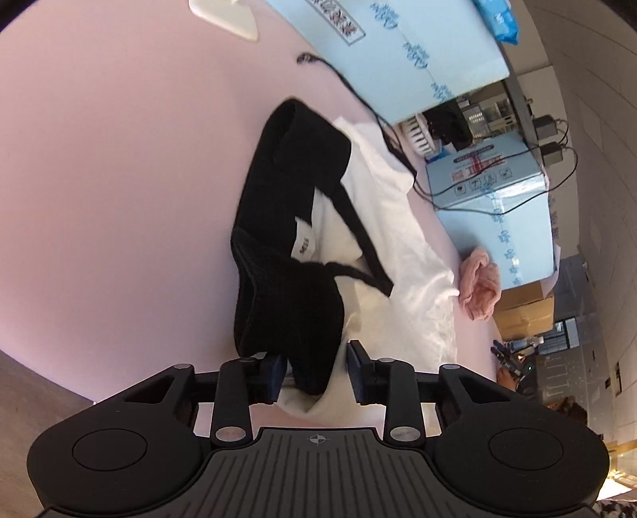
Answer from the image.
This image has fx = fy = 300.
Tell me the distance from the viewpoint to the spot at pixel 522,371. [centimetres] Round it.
It's 81 centimetres away.

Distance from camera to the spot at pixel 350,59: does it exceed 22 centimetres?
yes

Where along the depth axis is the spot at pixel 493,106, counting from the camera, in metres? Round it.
About 2.91 metres from the camera.

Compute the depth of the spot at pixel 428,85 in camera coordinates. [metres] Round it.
The spot at pixel 428,85 sits about 0.41 metres away.

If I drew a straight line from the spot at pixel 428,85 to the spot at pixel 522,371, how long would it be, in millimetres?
It comes to 931 millimetres.

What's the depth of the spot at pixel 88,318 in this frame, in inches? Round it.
That's 4 inches.

